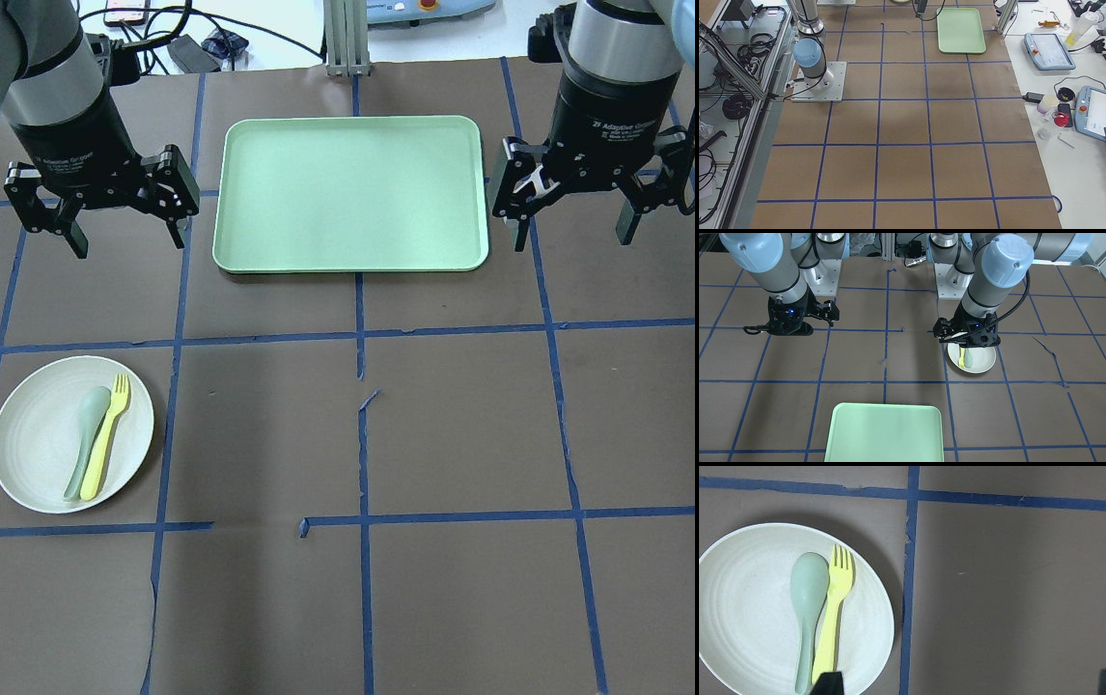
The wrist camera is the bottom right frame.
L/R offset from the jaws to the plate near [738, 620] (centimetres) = left 21.9
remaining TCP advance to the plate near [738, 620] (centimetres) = 25.4
